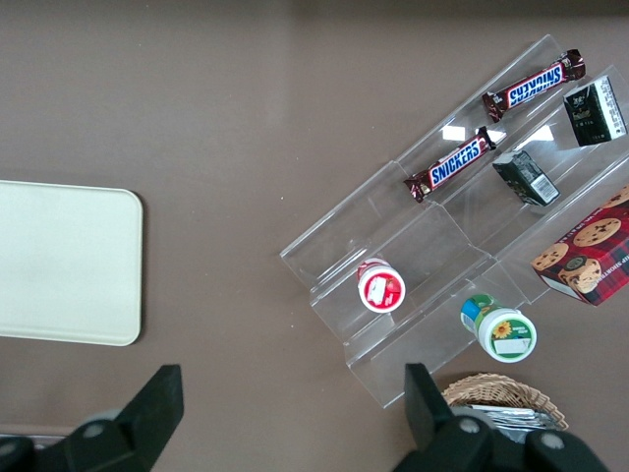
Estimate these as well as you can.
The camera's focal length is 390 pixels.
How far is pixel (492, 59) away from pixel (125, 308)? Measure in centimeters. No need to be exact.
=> 68
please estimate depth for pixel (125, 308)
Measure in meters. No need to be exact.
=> 0.64
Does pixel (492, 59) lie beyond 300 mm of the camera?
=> yes
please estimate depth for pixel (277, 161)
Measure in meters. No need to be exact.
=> 0.60
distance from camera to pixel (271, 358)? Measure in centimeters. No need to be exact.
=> 64
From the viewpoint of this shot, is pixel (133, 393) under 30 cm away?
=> no
